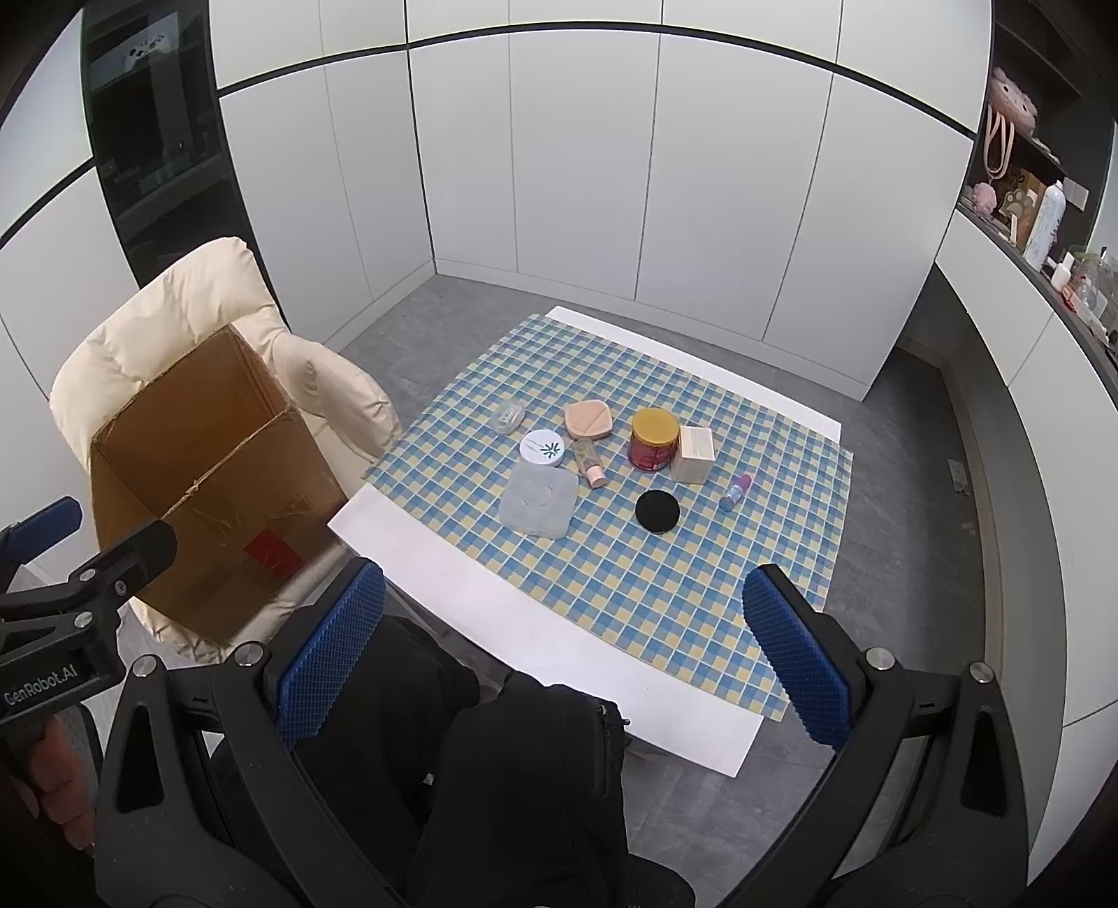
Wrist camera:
How much distance separates the camera from the flat black disc? Tell me briefly.

Close to 0.489 m.

What width must the gripper clear to close on the translucent square container? Tell me briefly.

It measures about 0.082 m.

How wide should I open the fingers to get around the flat black disc? Tell me briefly.

Probably around 0.055 m.

please estimate depth for the pale wooden box
Tell me briefly.

The pale wooden box sits about 0.486 m away.

Distance of the pink cap from the lens? Tell me briefly.

Approximately 0.507 m.

Is it the yellow lid or the peach-coloured puff case that's closer to the camera? Tell me briefly.

The yellow lid is nearer the lens.

